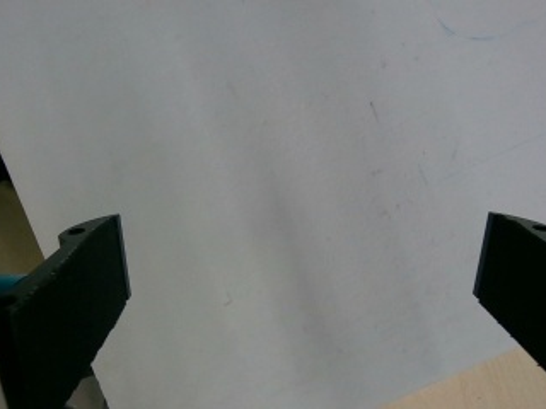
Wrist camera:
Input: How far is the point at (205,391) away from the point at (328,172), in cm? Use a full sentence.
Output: The Euclidean distance from the point at (205,391) to the point at (328,172) measures 16.2 cm.
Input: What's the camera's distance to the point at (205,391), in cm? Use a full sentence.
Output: The point at (205,391) has a depth from the camera of 23.7 cm.
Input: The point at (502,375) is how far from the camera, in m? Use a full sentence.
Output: The estimated depth of the point at (502,375) from the camera is 0.255 m.
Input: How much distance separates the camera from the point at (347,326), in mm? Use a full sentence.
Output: The point at (347,326) is at a depth of 241 mm.
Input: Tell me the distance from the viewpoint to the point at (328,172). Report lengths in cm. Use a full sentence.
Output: The point at (328,172) sits 24.2 cm from the camera.
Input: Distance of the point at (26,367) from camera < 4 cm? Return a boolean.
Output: false
